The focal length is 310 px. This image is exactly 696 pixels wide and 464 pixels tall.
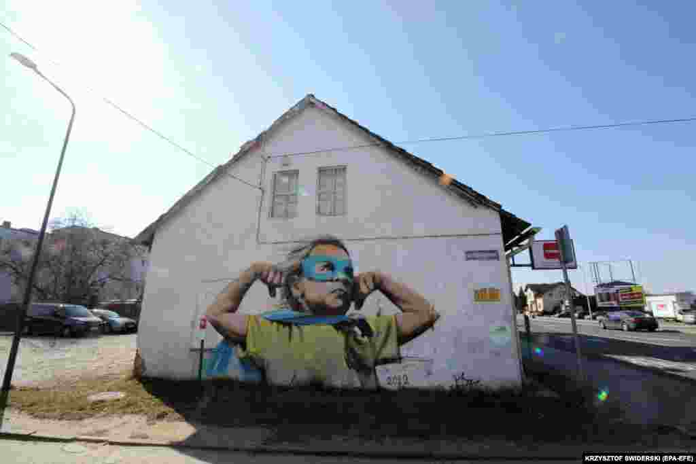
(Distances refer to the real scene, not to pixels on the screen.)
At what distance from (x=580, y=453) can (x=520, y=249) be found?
5.38 m

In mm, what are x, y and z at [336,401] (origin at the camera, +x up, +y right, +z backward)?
(-3985, -263, -7270)

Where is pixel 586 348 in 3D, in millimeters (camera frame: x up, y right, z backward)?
(-5869, 11994, -15562)

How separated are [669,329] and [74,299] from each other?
52.8 m

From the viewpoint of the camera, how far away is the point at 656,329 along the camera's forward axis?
23.6m

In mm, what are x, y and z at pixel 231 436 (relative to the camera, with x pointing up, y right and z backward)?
(-3601, -2052, -5457)

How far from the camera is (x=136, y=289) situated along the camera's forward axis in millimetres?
46375

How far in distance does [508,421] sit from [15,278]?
4628 cm

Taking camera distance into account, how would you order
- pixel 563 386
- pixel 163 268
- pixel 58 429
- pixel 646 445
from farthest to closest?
pixel 163 268, pixel 563 386, pixel 58 429, pixel 646 445

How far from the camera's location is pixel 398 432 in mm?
5539

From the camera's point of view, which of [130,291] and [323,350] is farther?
[130,291]

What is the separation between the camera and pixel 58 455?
15.8 feet

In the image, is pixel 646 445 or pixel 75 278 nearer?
pixel 646 445

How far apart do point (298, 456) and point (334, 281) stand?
4.36m

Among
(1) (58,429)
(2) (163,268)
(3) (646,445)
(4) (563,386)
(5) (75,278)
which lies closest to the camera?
(3) (646,445)

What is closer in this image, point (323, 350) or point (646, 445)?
point (646, 445)

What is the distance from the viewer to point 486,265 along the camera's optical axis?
8.08 meters

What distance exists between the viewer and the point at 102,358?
39.7 ft

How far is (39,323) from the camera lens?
698 inches

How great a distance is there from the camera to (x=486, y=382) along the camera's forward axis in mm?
7543

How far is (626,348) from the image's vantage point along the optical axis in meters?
15.2

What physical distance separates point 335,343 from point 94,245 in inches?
1437

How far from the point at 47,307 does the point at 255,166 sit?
1766 centimetres
